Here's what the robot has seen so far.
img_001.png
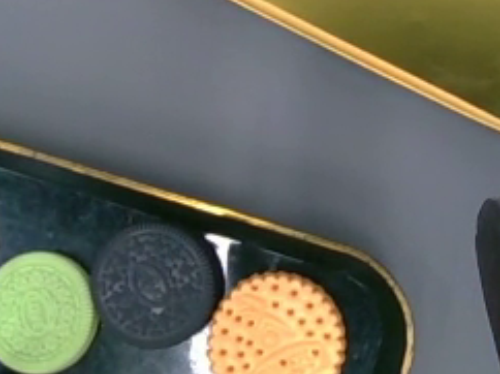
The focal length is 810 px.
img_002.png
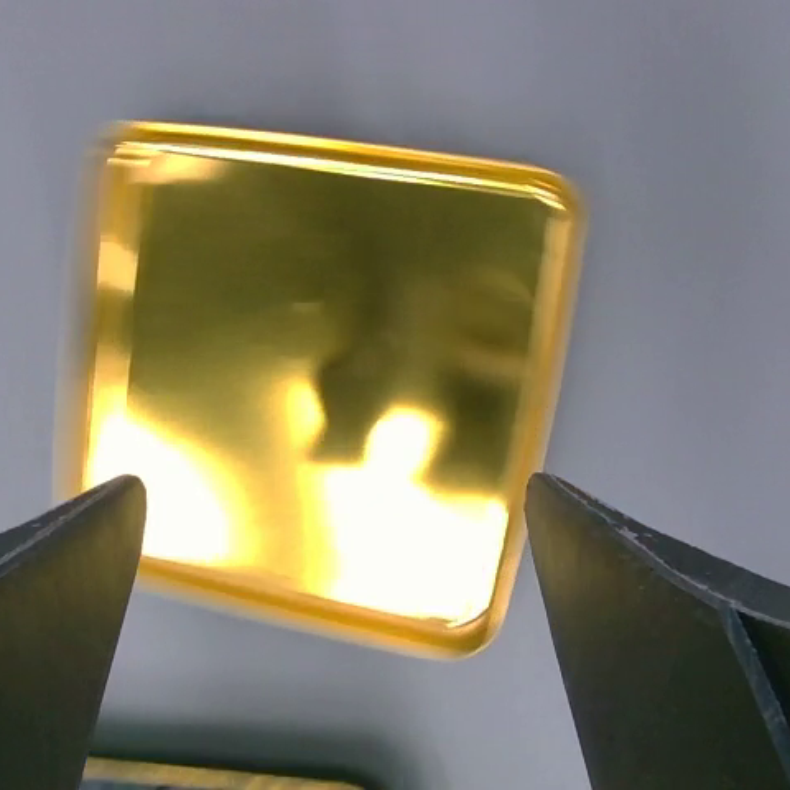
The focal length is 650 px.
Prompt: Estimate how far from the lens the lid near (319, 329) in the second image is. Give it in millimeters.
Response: About 237 mm.

